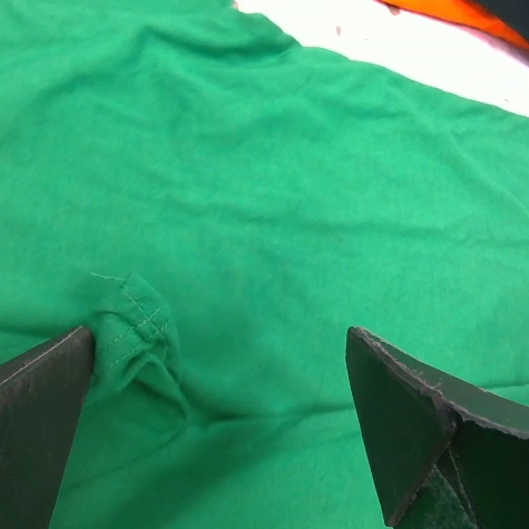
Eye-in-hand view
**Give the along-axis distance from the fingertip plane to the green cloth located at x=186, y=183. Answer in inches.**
3.0 in from the fingertips.

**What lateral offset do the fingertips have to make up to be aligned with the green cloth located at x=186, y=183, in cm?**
Estimate: 1.6 cm left.

